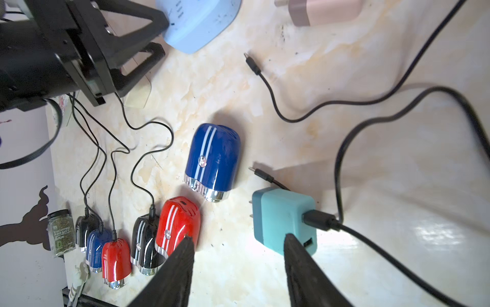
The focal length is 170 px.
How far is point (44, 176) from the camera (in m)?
0.615
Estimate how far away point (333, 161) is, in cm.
13.8
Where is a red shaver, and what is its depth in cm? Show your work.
Position in the image: (177, 223)
Opposite edges: (158, 224), (199, 232)
Apparent size = √((199 - 158)² + (232 - 224)²) = 42 px
Real size ≈ 5.1 cm
Distance = focal length · real size / apparent size = 170 · 5.1 / 42 = 20.6 cm
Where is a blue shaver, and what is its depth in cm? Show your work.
Position in the image: (216, 159)
Opposite edges: (204, 197), (221, 125)
Apparent size = √((221 - 204)² + (197 - 125)²) = 74 px
Real size ≈ 6.8 cm
Distance = focal length · real size / apparent size = 170 · 6.8 / 74 = 15.6 cm
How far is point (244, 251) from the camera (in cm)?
18.7
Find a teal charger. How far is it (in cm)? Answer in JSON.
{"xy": [283, 217], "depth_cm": 13.0}
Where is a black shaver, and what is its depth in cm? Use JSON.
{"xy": [144, 239], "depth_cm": 23.5}
